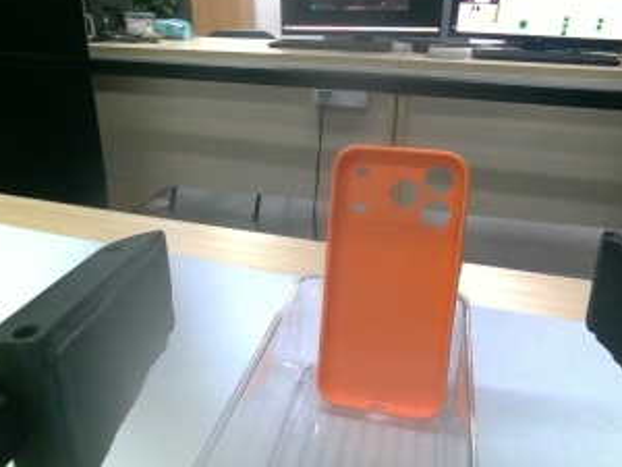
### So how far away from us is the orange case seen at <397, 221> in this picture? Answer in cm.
around 25.5cm

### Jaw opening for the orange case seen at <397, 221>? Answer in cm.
around 7.5cm

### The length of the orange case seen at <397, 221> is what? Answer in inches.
around 6.0in

